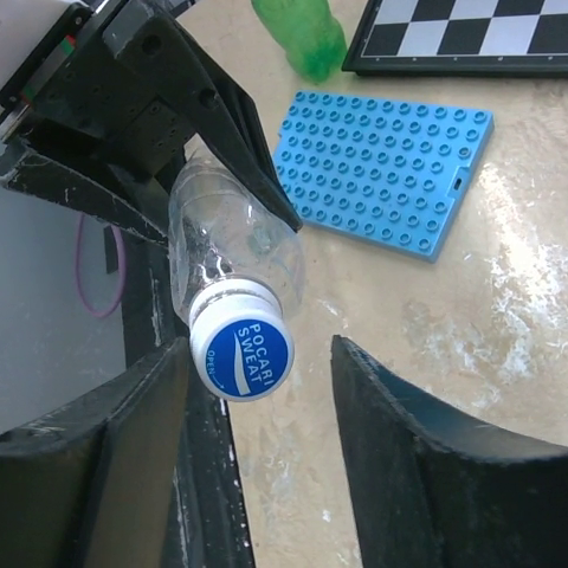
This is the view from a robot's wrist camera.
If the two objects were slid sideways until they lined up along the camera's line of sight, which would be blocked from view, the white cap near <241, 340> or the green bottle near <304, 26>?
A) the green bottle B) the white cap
A

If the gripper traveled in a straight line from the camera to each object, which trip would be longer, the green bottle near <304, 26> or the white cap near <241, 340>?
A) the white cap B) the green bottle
B

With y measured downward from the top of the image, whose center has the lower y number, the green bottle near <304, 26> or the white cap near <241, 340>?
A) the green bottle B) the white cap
A

